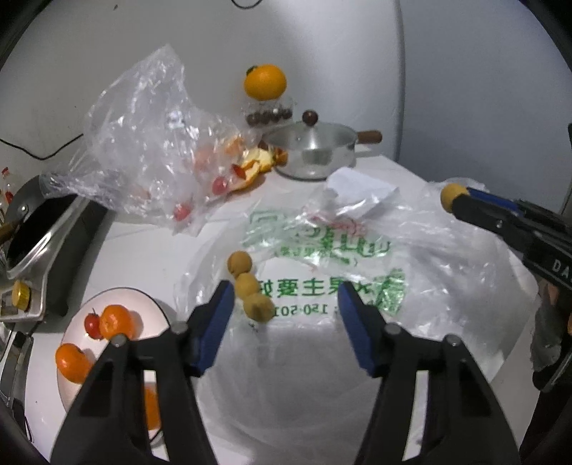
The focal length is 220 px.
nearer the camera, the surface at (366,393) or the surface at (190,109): the surface at (366,393)
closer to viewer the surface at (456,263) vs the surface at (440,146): the surface at (456,263)
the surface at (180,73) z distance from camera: 24.9 centimeters
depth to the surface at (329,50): 47.8 centimeters
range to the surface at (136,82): 20.0 centimeters
